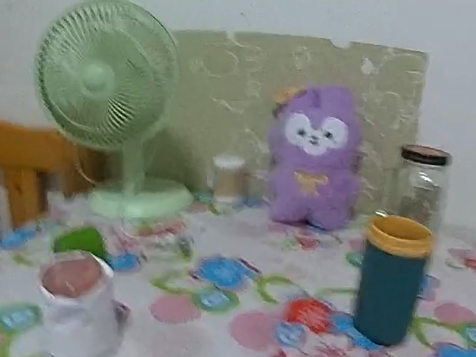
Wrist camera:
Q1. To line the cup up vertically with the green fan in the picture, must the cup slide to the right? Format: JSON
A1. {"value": "no"}

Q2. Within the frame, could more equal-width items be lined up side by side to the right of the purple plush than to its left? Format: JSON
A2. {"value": "no"}

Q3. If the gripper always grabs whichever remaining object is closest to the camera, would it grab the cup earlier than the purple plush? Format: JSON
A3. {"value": "yes"}

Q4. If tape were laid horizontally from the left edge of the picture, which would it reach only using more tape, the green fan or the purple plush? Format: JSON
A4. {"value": "the purple plush"}

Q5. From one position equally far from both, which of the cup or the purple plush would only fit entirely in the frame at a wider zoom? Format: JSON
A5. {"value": "the purple plush"}

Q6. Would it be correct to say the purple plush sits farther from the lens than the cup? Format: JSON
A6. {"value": "yes"}

